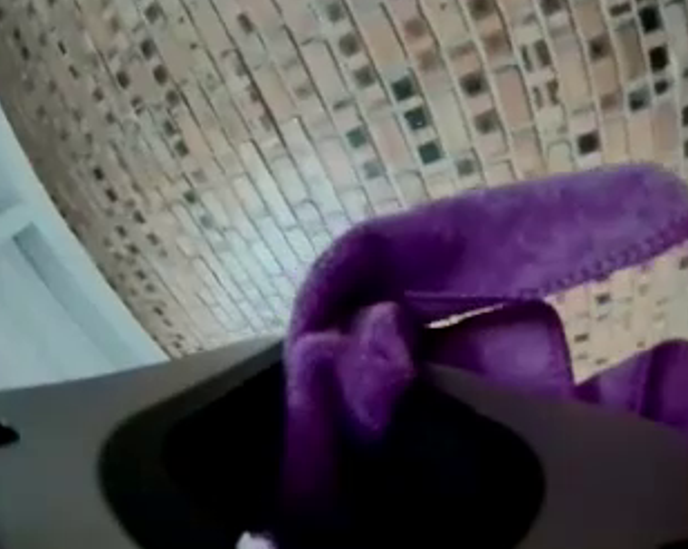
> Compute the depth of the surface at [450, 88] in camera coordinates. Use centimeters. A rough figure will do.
Around 52 cm.
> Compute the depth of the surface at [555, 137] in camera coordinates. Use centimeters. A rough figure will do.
Around 54 cm.
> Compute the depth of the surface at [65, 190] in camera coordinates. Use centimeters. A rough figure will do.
Around 95 cm.
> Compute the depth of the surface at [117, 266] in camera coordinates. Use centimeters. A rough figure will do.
Around 113 cm.
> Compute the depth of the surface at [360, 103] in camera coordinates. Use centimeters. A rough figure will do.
Around 58 cm.
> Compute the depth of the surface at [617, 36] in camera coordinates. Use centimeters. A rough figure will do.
Around 39 cm.
